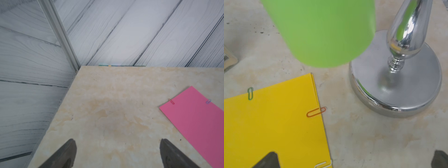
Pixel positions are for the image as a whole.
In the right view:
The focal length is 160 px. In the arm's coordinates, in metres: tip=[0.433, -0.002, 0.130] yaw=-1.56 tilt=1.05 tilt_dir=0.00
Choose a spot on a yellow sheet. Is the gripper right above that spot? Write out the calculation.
Yellow sheet: at (262, 134)
Going straight down, the gripper lands at: (357, 166)
Offset right in the picture ≈ -0.123 m
Offset up in the picture ≈ 0.031 m
Picture right, in the arm's axes = (cos(yaw), sin(yaw)) = (cos(-1.56), sin(-1.56)) = (0.011, -1.000)
Picture up, in the arm's axes = (-sin(yaw), cos(yaw)) = (1.000, 0.011)
Move = offset right · picture right + offset up · picture up = -0.123 · (0.011, -1.000) + 0.031 · (1.000, 0.011) = (0.030, 0.123) m
New position = tip + move = (0.433, -0.002) + (0.030, 0.123) = (0.463, 0.121) m
Length of the move = √(0.030² + 0.123²) = 0.127 m
Lined up (within 0.02 m)? 0.127 ≥ 0.02, so no
